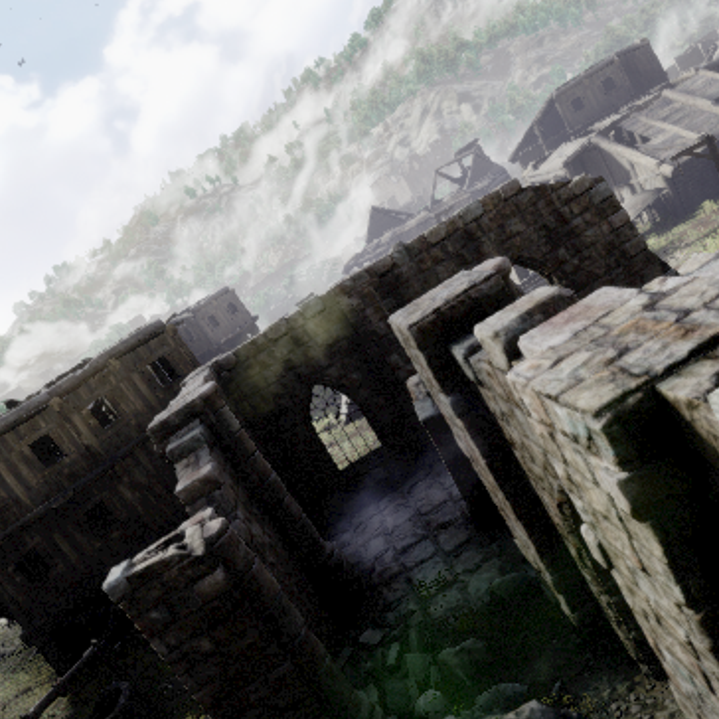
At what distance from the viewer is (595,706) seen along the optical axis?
7951mm

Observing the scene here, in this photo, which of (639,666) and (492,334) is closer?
(492,334)

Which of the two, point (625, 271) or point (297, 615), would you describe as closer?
point (297, 615)

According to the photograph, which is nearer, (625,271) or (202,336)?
(625,271)

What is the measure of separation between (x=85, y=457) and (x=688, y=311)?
20.0 metres

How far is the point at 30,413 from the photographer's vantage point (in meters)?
19.5

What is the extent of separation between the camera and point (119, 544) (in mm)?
20216

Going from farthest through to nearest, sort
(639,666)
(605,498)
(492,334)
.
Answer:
(639,666) → (492,334) → (605,498)

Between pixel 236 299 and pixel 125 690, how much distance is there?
35362 millimetres

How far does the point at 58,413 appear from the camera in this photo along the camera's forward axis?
19956mm

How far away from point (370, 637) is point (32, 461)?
13.2 meters

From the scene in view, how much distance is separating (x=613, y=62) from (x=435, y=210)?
21105mm

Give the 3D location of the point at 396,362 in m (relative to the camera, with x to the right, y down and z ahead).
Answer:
(1.00, 0.14, 17.81)

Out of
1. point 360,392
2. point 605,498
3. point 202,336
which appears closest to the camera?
point 605,498

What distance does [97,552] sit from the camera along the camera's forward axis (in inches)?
782

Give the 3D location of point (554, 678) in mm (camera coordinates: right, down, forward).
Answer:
(2806, 4637, 8913)

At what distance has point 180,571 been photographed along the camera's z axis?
7.88 m

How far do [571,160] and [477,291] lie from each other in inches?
1368

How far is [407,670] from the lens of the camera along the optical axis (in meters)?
10.7

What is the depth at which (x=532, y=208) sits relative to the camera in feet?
60.1

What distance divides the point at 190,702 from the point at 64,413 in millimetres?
10097

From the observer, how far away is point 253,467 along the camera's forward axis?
13.6m

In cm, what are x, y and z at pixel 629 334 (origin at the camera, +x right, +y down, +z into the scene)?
(162, -13, 389)
